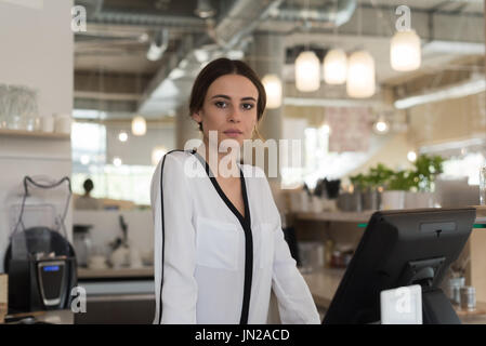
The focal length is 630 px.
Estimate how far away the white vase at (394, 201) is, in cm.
353.1
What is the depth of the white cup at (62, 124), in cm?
338.7
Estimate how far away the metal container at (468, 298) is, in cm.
250.8
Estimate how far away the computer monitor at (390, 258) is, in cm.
117.0
